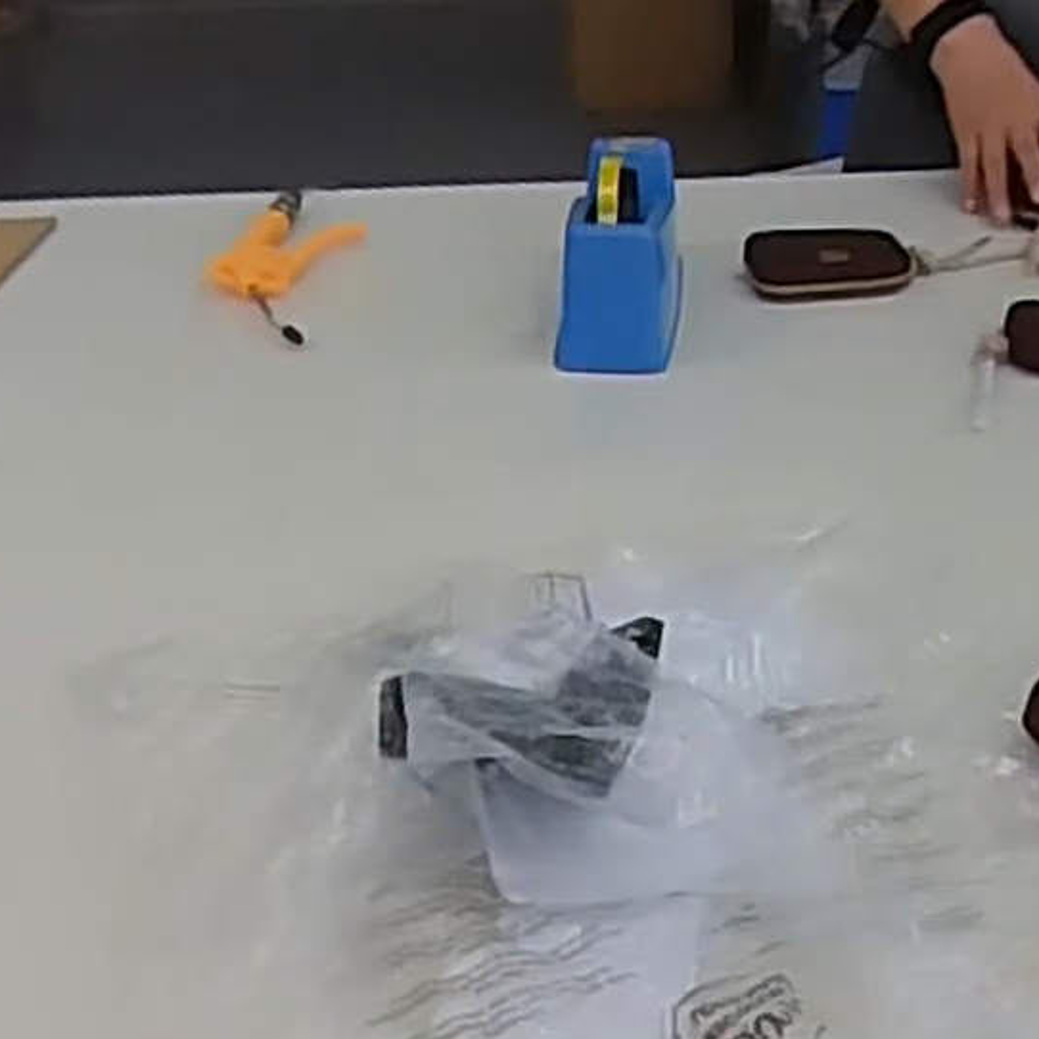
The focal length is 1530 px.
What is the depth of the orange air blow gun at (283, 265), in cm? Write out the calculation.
Opposite edges: (362, 224), (293, 346)
True size ≈ 10.1 cm
Size in the image = √((362 − 293)² + (346 − 224)²) = 140 px
Distance from the camera = focal length × true size ÷ size in the image = 1530 × 10.1 ÷ 140 = 110.4 cm
